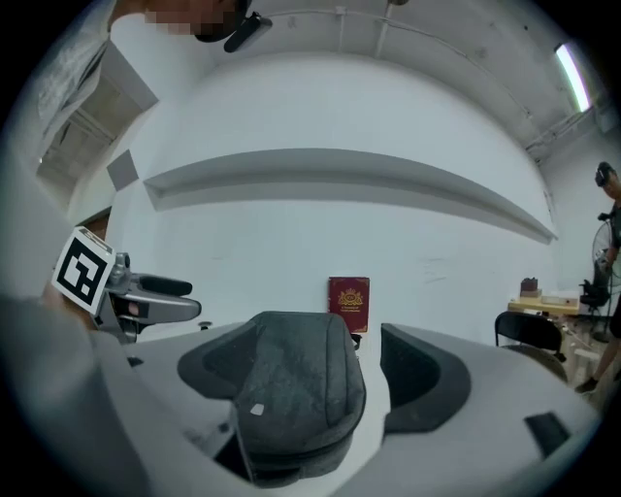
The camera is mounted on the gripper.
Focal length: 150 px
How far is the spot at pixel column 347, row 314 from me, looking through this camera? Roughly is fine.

around 54 centimeters

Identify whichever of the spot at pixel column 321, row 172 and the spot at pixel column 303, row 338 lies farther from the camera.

the spot at pixel column 321, row 172

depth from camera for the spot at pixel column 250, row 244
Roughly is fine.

around 63 centimeters

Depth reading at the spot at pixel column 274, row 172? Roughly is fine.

around 67 centimeters

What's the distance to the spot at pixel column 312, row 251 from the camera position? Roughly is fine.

around 63 centimeters

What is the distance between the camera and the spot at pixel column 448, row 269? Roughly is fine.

around 62 centimeters

